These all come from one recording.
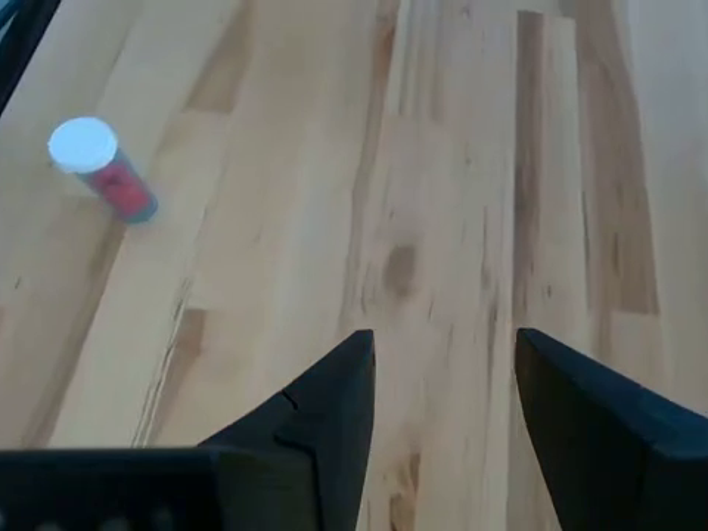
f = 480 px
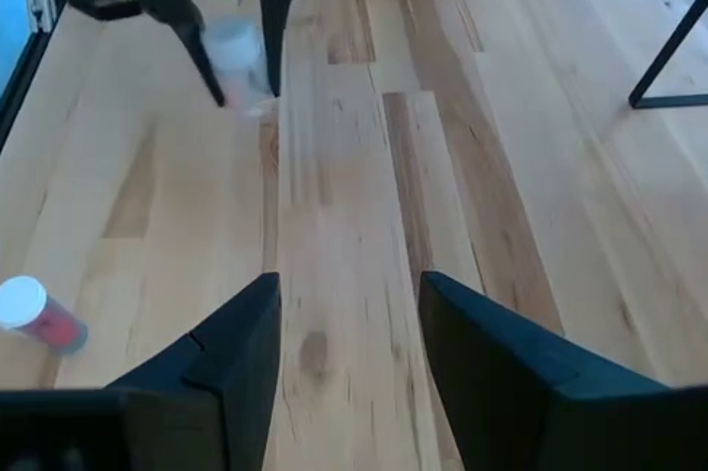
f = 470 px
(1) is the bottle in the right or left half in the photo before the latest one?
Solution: Left
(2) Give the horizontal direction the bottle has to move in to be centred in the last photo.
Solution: Right
